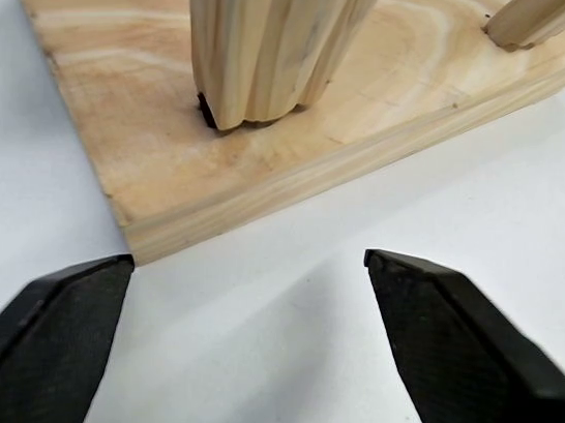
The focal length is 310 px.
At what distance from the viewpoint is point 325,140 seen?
11.0 cm

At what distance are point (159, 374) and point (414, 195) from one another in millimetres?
125

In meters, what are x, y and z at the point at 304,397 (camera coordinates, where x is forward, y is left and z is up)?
(0.099, -0.007, -0.060)

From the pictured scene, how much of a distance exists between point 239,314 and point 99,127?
2.93 inches

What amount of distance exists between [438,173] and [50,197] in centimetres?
16.5

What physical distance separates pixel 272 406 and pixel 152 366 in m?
0.040

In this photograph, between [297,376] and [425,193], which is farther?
[425,193]

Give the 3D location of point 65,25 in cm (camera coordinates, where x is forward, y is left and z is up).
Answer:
(10.6, 7.5, 6.5)

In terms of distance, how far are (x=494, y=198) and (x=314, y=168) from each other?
99mm

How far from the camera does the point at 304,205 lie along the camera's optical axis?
13.2 centimetres

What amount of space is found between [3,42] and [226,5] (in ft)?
0.430

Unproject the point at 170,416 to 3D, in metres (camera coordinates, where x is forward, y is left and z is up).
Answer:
(0.089, 0.034, -0.062)

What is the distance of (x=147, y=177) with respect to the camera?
88mm

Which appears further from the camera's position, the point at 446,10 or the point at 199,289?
the point at 446,10

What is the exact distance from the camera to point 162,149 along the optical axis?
3.66 inches

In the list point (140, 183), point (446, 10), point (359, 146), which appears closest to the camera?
point (140, 183)

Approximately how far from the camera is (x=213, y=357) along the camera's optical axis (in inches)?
3.91

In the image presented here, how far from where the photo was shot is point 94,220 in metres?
0.109

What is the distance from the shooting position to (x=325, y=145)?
109 mm

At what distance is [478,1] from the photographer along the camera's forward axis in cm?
17.6

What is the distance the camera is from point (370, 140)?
119mm

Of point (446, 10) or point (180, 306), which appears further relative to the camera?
point (446, 10)

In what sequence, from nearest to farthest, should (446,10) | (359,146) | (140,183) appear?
(140,183), (359,146), (446,10)
